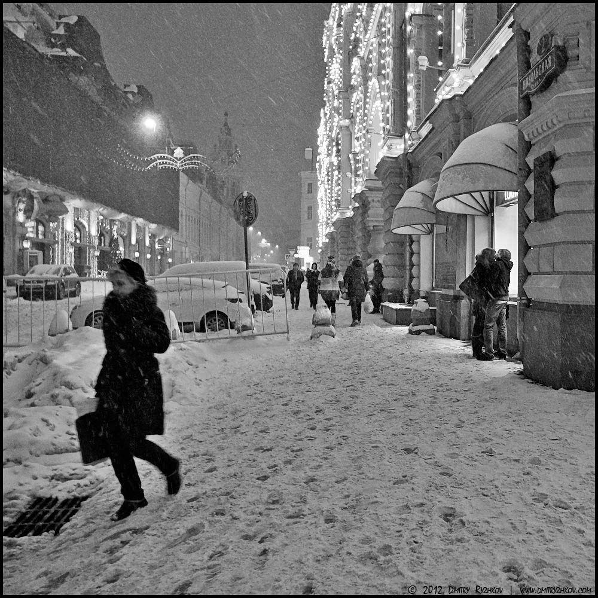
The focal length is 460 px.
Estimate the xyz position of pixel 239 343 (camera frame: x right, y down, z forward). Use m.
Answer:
(-1.17, 0.88, 9.17)

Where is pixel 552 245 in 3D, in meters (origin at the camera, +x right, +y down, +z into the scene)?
(3.23, -0.68, 5.92)

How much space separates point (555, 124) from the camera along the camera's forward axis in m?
5.74

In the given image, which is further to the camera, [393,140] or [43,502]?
[393,140]

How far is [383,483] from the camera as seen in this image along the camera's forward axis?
342cm

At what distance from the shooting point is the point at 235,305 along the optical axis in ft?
32.4

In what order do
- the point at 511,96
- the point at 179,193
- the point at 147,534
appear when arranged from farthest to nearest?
the point at 179,193 > the point at 511,96 > the point at 147,534

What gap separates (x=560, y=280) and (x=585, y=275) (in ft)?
0.85

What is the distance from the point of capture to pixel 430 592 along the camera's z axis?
2287 mm

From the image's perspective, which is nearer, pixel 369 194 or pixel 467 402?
pixel 467 402

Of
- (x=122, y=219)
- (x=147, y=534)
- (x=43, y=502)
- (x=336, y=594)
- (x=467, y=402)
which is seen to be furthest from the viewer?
(x=122, y=219)

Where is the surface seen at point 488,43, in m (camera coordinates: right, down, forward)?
(3.86, -5.20, 9.45)

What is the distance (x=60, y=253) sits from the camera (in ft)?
91.8

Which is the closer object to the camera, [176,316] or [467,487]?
[467,487]

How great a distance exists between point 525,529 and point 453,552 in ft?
1.75

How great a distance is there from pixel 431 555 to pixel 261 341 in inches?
277

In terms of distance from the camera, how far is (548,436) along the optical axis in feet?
13.6

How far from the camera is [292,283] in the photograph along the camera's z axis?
18234 mm

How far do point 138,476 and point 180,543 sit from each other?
652 millimetres

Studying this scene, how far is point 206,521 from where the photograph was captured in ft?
9.87

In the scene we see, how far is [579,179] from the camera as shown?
18.2 ft

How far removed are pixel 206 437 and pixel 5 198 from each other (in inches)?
918

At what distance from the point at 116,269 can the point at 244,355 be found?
5666mm
